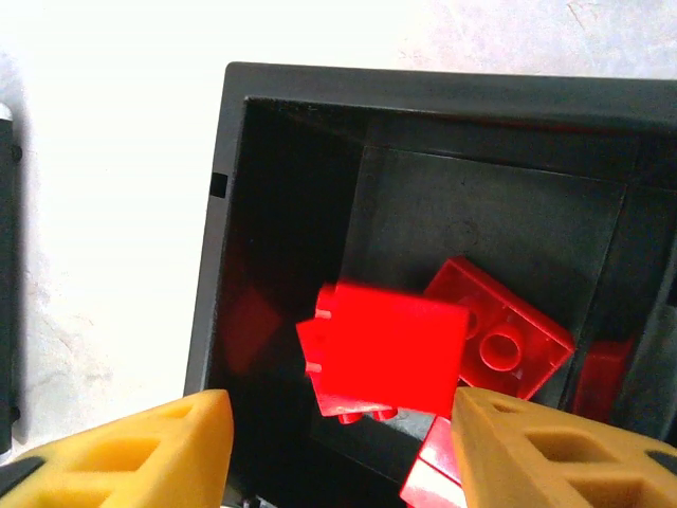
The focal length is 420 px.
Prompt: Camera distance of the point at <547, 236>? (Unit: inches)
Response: 5.8 inches

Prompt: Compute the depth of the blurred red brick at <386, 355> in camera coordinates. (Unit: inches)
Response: 4.4 inches

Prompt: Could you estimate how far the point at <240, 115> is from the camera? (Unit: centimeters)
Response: 11.5 centimeters

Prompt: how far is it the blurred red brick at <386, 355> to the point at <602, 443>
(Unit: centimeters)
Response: 5.5 centimeters

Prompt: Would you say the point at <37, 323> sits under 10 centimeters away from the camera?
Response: Nope

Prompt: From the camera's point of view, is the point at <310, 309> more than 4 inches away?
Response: Yep

